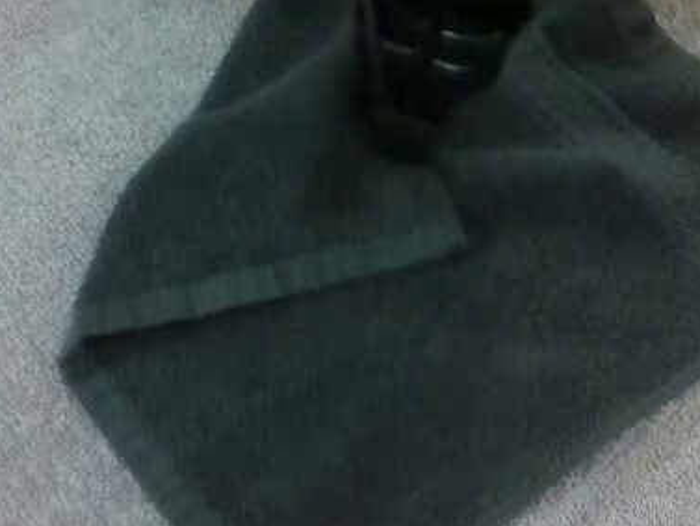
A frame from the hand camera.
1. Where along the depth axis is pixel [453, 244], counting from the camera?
410 millimetres.
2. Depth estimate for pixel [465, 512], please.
375 millimetres.
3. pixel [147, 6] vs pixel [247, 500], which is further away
Pixel [147, 6].
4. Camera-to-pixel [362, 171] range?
415 millimetres.
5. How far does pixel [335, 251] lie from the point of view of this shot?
405 millimetres.
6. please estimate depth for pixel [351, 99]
419 millimetres.
